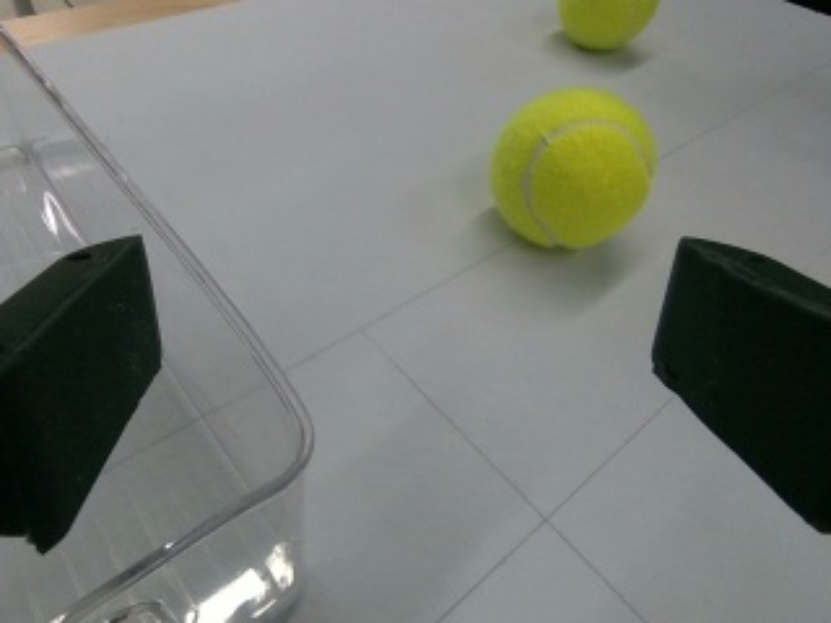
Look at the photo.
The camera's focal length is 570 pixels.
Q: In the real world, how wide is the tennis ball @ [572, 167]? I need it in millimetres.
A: Looks like 62 mm.
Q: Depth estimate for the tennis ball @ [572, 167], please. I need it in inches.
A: Looks like 8.3 in.
